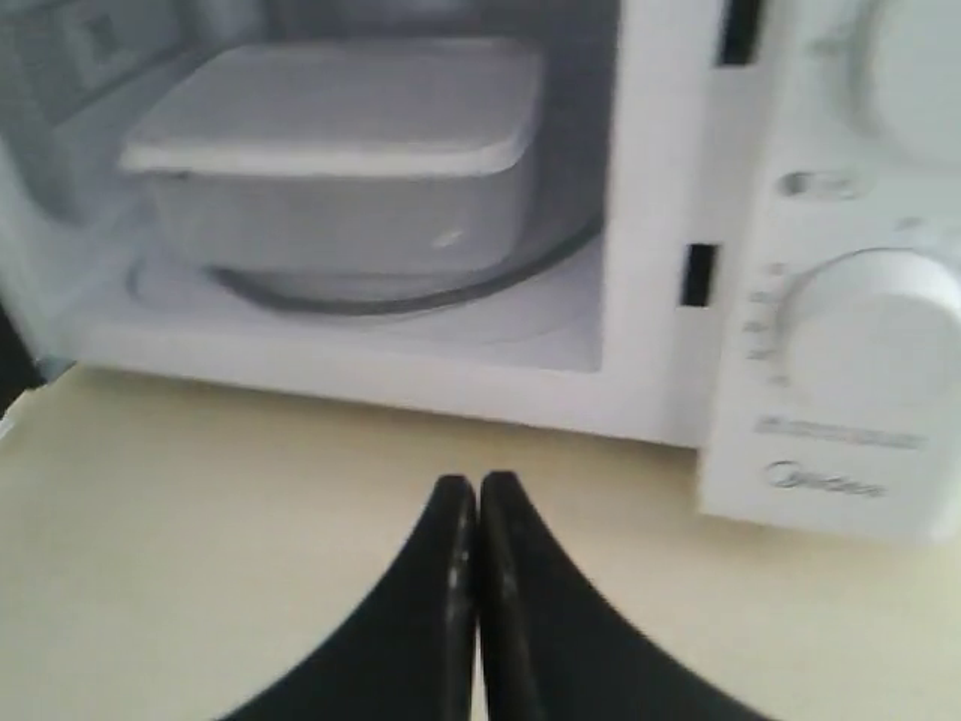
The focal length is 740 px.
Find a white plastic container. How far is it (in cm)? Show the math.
Position in the image: (338, 129)
Edges: (145, 176), (536, 163)
Size in pixels = √((536 - 145)² + (176 - 163)²) = 391 px
Physical size ≈ 17.2 cm
Distance = focal length · physical size / size in pixels = 740 · 17.2 / 391 = 32.6 cm
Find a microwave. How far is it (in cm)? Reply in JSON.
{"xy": [841, 436], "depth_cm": 23.1}
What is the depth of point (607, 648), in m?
0.071
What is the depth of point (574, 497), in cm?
31.2
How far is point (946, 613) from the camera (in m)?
0.253
